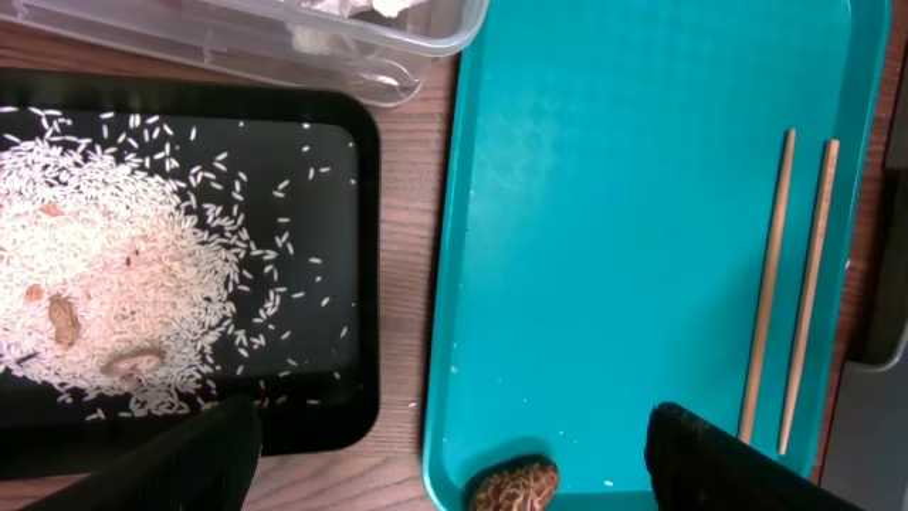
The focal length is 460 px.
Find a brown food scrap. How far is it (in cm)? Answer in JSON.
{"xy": [61, 311], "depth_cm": 23.6}
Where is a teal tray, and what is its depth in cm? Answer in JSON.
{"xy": [632, 100], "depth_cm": 30.3}
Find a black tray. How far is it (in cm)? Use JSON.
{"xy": [54, 444], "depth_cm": 24.1}
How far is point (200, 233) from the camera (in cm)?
25.1
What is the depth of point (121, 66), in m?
0.238
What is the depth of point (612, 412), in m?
0.321
